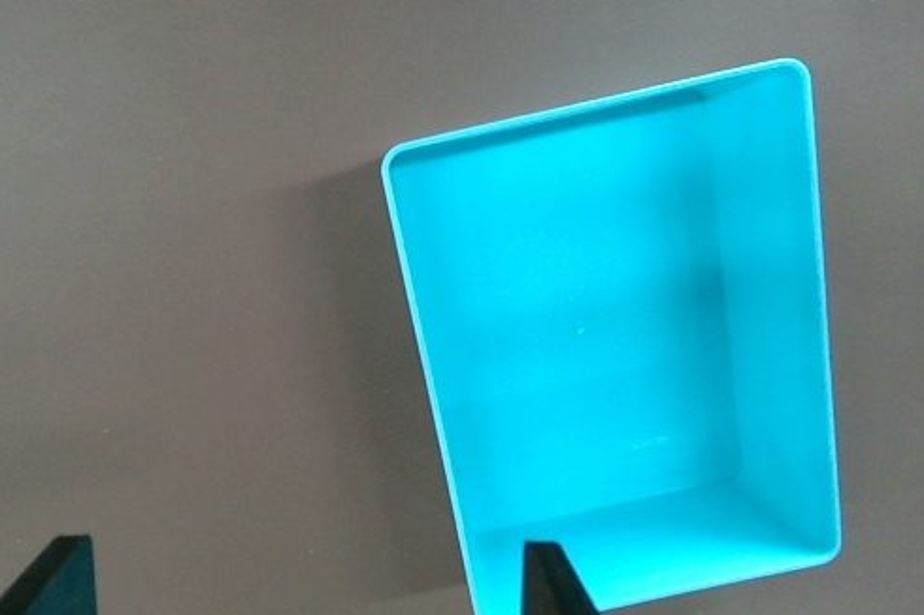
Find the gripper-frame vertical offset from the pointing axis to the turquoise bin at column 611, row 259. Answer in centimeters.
4 up
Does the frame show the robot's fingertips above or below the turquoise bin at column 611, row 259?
below
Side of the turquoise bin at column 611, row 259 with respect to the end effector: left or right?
right
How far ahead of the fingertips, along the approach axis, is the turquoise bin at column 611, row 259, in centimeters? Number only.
36
